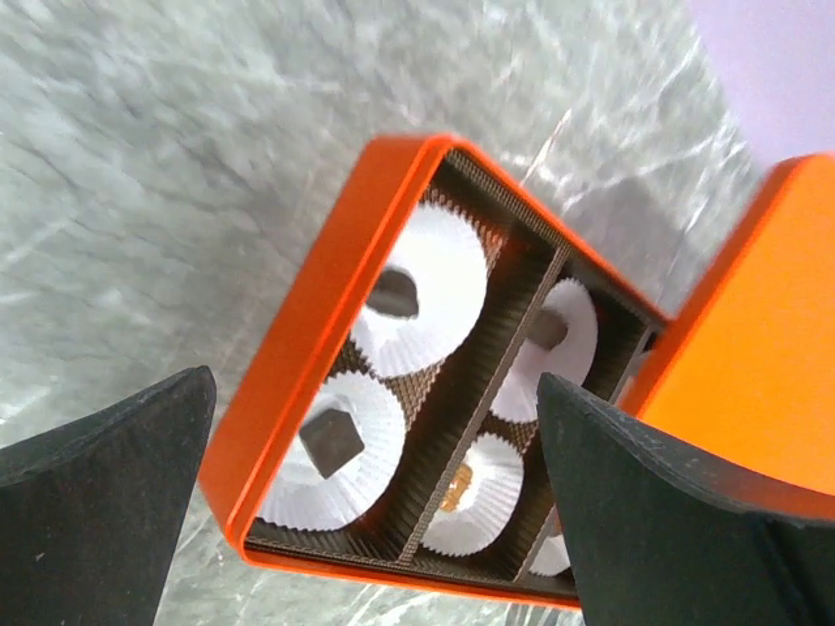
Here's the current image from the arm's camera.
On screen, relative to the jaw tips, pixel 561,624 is lower.
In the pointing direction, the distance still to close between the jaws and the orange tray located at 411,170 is 109 mm.
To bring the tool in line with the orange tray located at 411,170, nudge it right.
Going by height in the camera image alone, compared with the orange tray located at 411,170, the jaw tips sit lower.
